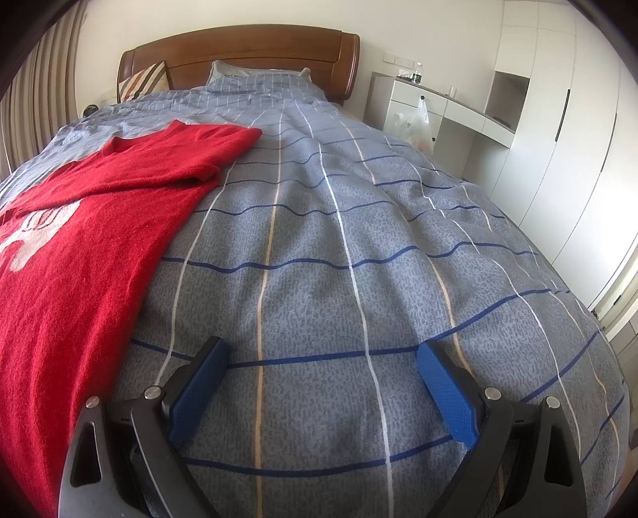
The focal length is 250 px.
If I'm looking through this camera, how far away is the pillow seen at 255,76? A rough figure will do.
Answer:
41 inches
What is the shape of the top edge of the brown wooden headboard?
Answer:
Gently curved, like a shallow arch
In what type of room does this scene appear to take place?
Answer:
A bedroom
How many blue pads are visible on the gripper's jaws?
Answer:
Two
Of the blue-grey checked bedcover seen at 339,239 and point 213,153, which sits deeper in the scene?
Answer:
point 213,153
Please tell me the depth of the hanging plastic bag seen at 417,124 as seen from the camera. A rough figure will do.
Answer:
49 inches
